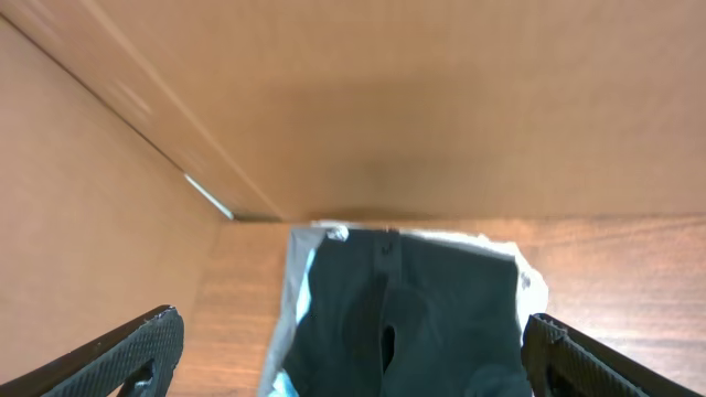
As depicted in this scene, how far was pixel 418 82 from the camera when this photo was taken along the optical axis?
313mm

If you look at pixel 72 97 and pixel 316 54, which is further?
pixel 72 97

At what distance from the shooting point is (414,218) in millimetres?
551

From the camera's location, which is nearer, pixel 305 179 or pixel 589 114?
pixel 589 114

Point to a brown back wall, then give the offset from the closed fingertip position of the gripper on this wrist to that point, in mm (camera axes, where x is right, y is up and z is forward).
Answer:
(442, 99), offset (82, 126, 234)

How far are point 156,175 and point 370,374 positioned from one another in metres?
0.38

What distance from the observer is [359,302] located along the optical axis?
345 mm

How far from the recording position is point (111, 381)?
0.07 meters

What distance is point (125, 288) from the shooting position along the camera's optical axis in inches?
17.29

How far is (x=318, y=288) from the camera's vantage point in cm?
37.3

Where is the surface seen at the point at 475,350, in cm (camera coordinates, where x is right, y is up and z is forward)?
(10.6, -13.1, 31.1)

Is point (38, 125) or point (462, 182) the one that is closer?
point (38, 125)

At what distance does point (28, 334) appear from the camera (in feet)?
1.10

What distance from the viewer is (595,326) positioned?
0.43 meters

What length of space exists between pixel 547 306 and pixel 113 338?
1.636 ft

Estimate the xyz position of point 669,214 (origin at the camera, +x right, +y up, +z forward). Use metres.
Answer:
(0.429, -0.020, 0.483)

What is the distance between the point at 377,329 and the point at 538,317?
0.791ft

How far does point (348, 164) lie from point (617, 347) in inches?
15.16
